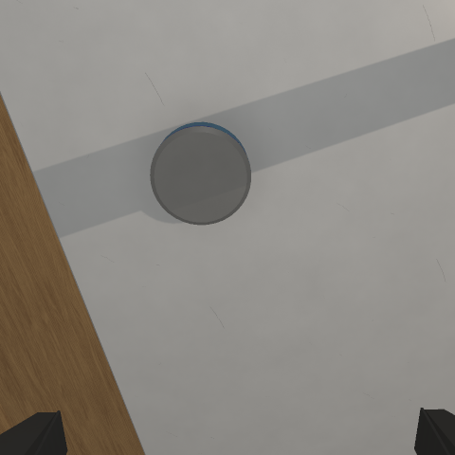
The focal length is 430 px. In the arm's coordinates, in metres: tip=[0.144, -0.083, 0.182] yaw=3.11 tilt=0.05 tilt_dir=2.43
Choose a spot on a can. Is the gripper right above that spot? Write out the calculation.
Can: pixel (200, 173)
Where the gripper would land: (222, 169)
Error right in the picture ≈ -0.018 m
Error up in the picture ≈ -0.003 m
Picture right, in the arm's axes = (cos(yaw), sin(yaw)) = (cos(3.11), sin(3.11)) = (-1.000, 0.032)
Picture up, in the arm's axes = (-sin(yaw), cos(yaw)) = (-0.032, -1.000)
Move = error right * picture right + error up * picture up = -0.018 * (-1.000, 0.032) + (-0.003) * (-0.032, -1.000) = (0.018, 0.002) m
Goal = tip + move = (0.144, -0.083) + (0.018, 0.002) = (0.162, -0.081) m
Distance to move = sqrt(0.018^2 + 0.002^2) = 0.018 m
Lined up (within 0.02 m)? 0.018 < 0.02, so yes
